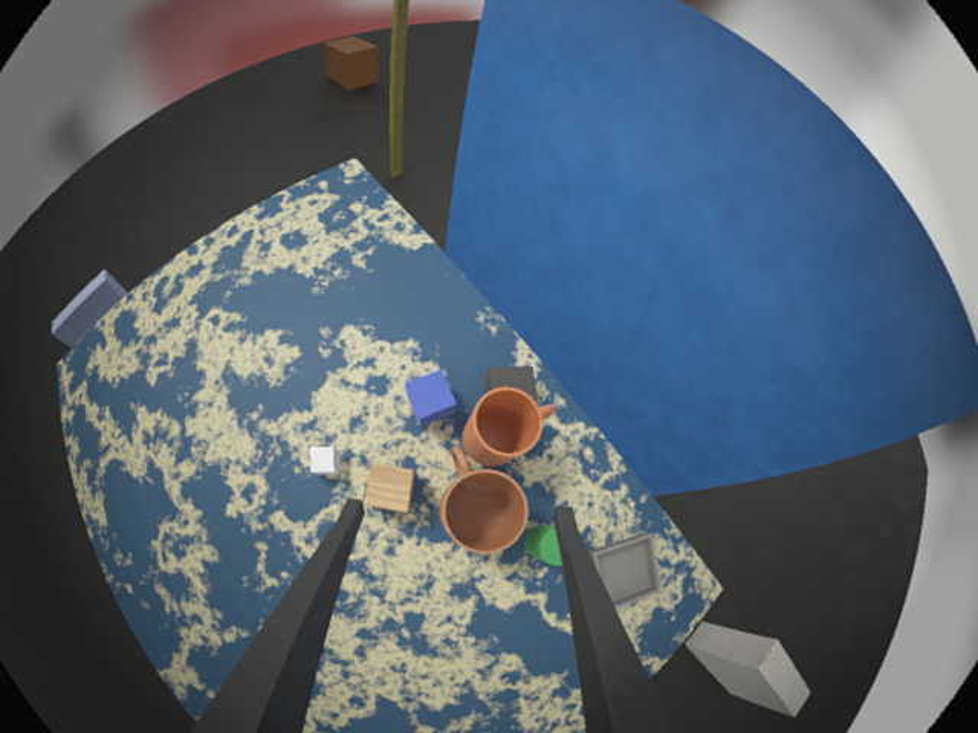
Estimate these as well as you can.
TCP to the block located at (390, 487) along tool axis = 20.3 cm
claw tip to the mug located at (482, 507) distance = 32.6 cm
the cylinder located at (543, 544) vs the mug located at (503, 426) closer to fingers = the cylinder
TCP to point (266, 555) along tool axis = 14.2 cm
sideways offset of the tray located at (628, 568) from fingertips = right 21.3 cm
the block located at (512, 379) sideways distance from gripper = right 4.3 cm
